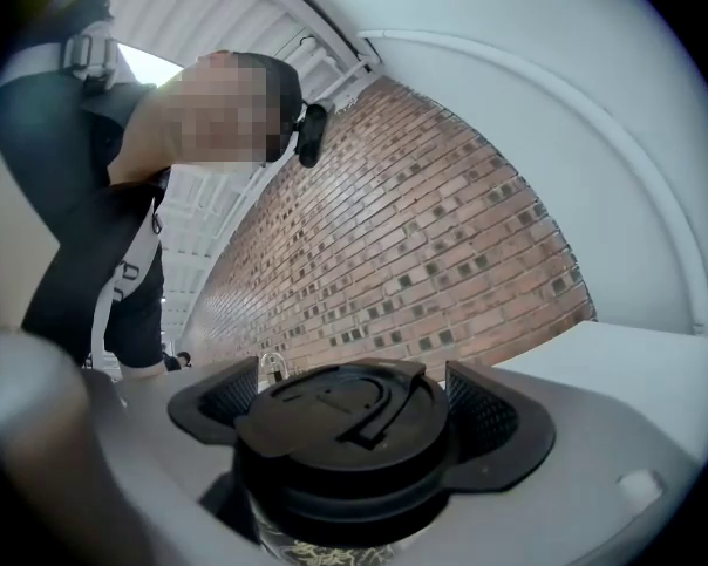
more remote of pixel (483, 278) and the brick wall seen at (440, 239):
The brick wall seen at (440, 239).
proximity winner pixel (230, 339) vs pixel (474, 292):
Pixel (474, 292).
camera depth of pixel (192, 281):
116 inches.
